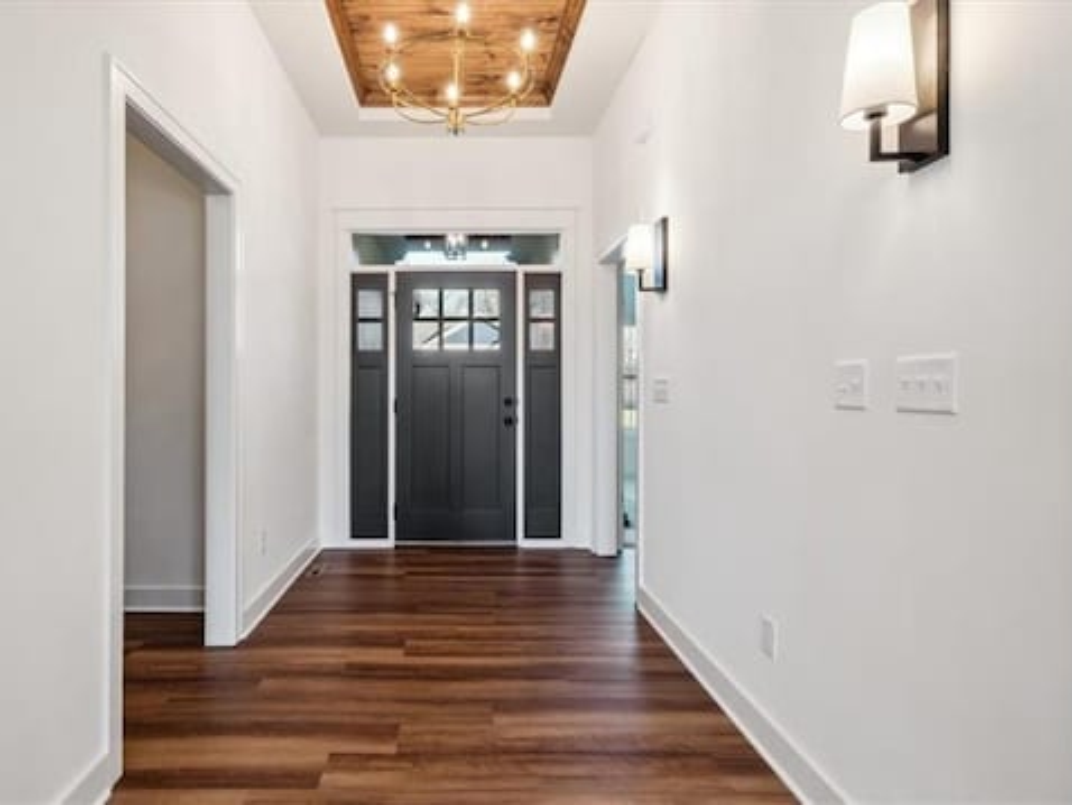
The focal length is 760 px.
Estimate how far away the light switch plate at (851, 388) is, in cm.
180.3
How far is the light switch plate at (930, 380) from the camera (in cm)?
150.6
